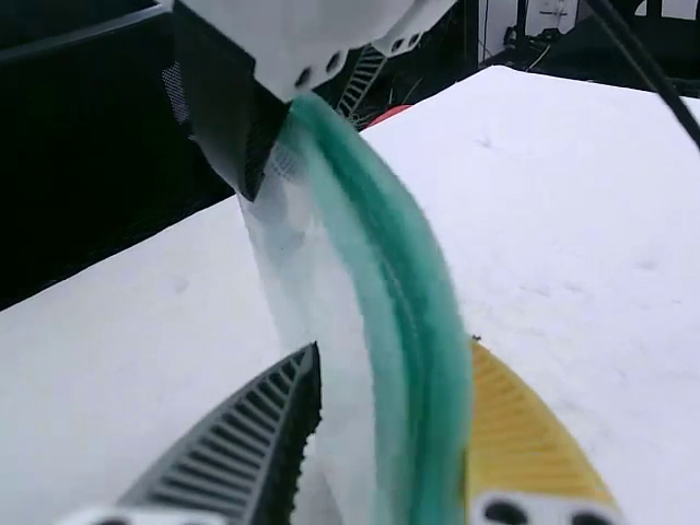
**Question:** Quick check: how far is the spot at [245, 473] from the spot at [501, 121]?
A: 62.5 centimeters
B: 125.8 centimeters
**Answer:** A

**Question:** From the camera, how far is the spot at [245, 473]?
A: 9.0 centimeters
B: 4.2 centimeters
**Answer:** A

**Question:** Compared with the spot at [118, 283], is the spot at [501, 121] farther from the camera?
A: Yes
B: No
**Answer:** A

**Question:** what is distance of the spot at [489, 85] to the camera
A: 72.7 centimeters
B: 22.2 centimeters
C: 131.7 centimeters
D: 40.2 centimeters
**Answer:** A

**Question:** Compute the depth of the spot at [111, 90] in camera coordinates.
A: 15.6 centimeters
B: 38.0 centimeters
C: 59.2 centimeters
D: 24.4 centimeters
**Answer:** C

**Question:** i need the depth for the spot at [578, 490]
A: 8.1 centimeters
B: 3.9 centimeters
C: 1.8 centimeters
D: 0.9 centimeters
**Answer:** A

**Question:** Work out how far the spot at [182, 499] is from the camera's viewpoint.
A: 8.3 centimeters
B: 14.6 centimeters
C: 25.6 centimeters
**Answer:** A

